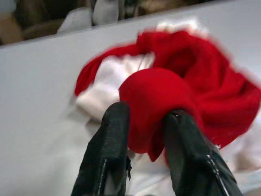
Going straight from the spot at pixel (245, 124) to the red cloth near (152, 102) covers 16.4 centimetres.
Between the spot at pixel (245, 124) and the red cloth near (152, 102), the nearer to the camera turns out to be the red cloth near (152, 102).
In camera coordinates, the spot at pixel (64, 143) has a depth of 25.0 centimetres.
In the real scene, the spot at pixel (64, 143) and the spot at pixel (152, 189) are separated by 14.3 centimetres, point to point.
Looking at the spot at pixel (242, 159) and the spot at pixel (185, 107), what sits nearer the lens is the spot at pixel (185, 107).
